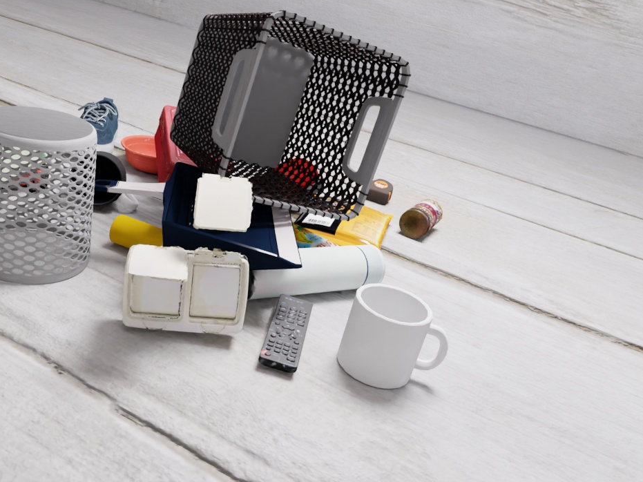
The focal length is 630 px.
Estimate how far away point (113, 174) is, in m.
1.000
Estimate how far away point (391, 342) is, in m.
0.709
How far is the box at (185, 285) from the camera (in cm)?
69.6
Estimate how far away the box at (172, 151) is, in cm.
115.6
